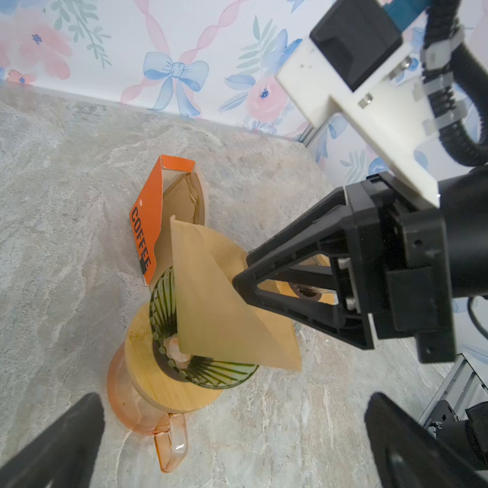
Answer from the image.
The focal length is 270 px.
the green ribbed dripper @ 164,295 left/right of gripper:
left
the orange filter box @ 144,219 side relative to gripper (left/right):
left
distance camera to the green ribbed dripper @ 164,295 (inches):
7.4
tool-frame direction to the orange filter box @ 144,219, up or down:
down
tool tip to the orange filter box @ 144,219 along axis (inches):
11.1
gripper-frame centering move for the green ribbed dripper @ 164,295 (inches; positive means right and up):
-1.9, -0.9
